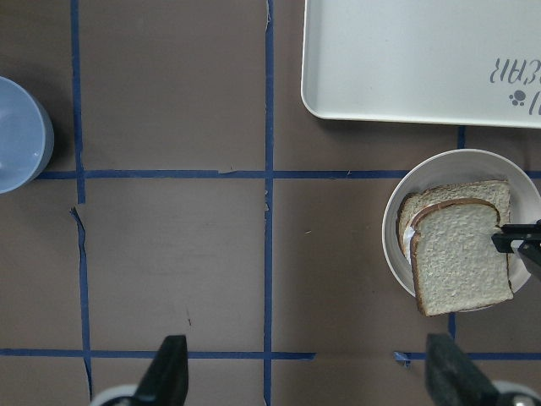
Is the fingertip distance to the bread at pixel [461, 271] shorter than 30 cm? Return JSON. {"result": false}
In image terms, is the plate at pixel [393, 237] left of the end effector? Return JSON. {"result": false}
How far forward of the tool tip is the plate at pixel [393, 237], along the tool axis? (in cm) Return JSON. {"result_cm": 33.7}
